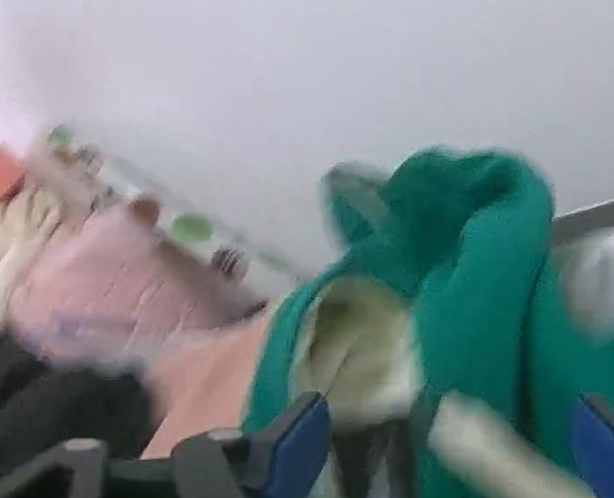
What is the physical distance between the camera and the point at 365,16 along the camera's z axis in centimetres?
124.5

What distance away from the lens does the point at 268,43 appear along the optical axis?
53.67 inches

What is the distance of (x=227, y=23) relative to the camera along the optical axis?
4.486 ft

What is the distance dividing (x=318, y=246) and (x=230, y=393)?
122.5cm

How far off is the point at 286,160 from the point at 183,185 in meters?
0.329

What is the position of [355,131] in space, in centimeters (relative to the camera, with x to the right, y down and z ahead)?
(10.3, -25.7, 141.7)

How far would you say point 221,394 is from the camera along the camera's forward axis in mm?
450

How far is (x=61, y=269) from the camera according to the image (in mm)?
1484

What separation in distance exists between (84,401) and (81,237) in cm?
114.7

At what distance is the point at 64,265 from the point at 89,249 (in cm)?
7.4

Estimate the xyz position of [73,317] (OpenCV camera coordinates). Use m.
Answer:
(-0.540, 0.154, 1.436)

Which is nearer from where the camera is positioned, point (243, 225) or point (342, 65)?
point (342, 65)

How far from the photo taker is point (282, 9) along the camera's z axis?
1.303 m

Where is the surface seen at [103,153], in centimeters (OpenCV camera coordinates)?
(-56.4, -25.5, 172.4)

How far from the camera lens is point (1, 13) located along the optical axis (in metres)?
1.577

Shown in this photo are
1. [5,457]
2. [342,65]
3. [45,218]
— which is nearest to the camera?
[5,457]

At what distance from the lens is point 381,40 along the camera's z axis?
1.265m

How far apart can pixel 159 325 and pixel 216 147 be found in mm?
446

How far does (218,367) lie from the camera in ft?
1.583

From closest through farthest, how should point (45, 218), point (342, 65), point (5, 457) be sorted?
point (5, 457) < point (342, 65) < point (45, 218)

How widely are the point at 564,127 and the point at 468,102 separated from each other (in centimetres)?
20.3
